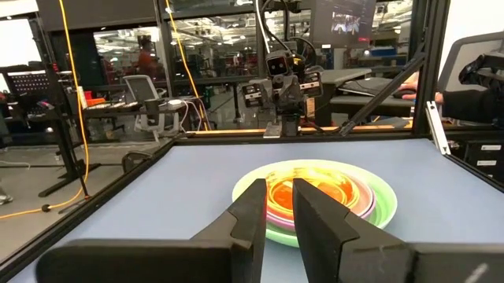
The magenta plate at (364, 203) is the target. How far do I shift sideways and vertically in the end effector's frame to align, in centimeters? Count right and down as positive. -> 14.6, 14.8
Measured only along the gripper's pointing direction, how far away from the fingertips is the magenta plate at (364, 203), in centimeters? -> 21.6
